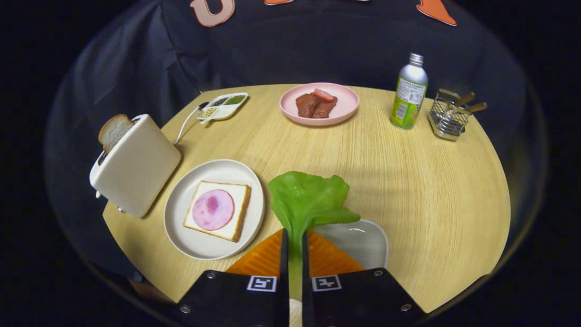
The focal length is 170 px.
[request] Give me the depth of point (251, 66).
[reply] Approximately 67.6 centimeters
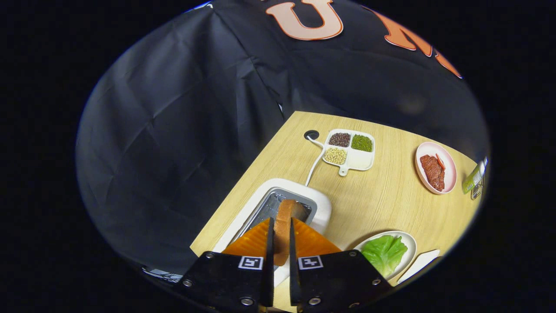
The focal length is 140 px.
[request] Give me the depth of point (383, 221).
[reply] Approximately 24.8 centimeters
